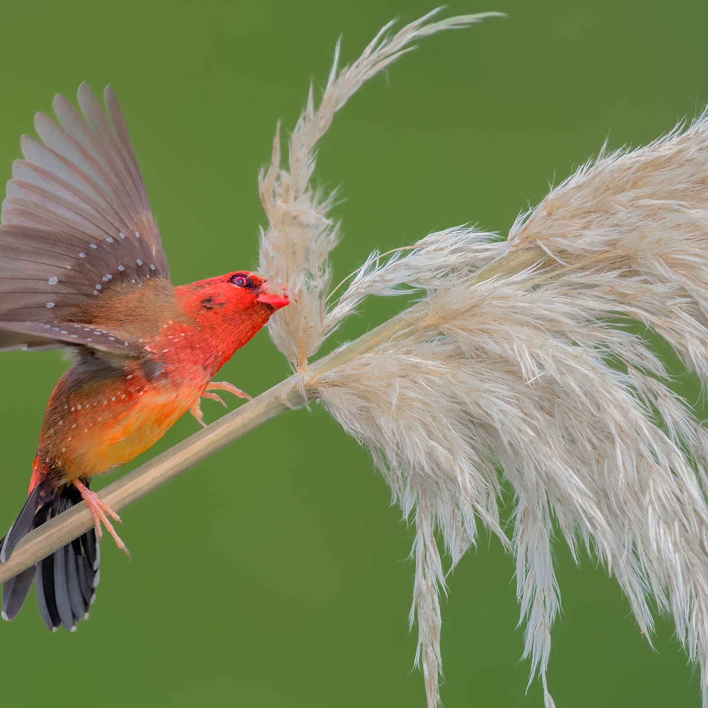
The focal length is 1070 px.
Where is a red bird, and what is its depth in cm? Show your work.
Pixel: (104, 317)
Opposite edges: (74, 628), (108, 88)
Size in pixels = sqrt((108 - 74)**2 + (628 - 88)**2) = 541 px
Actual size ~ 13.2 cm
Distance = focal length * actual size / size in pixels = 1070 * 13.2 / 541 = 26.1 cm
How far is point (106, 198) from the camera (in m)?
0.281
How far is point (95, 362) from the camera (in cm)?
25.8
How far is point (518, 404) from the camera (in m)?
0.244
